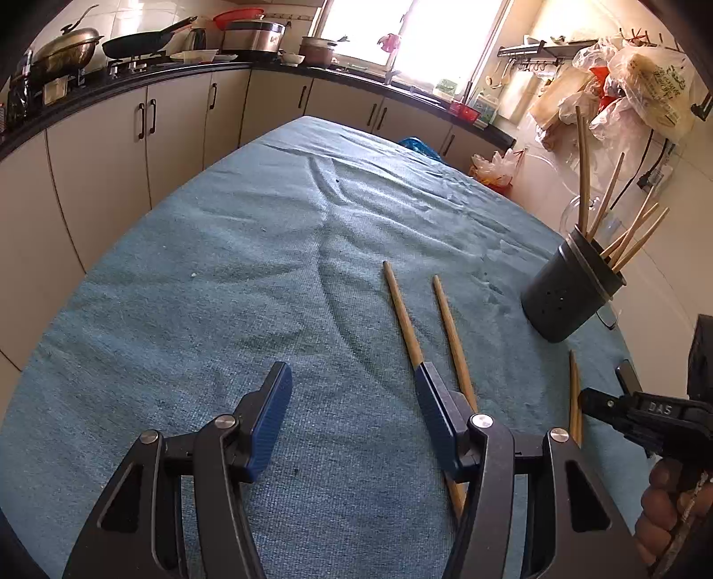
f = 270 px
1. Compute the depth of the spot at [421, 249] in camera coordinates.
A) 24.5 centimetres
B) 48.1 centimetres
A)
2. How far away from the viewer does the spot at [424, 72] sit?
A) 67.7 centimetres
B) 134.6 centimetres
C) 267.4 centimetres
B)
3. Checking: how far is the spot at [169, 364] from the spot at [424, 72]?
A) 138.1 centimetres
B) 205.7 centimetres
B)
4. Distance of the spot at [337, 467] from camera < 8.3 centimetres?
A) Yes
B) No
B)
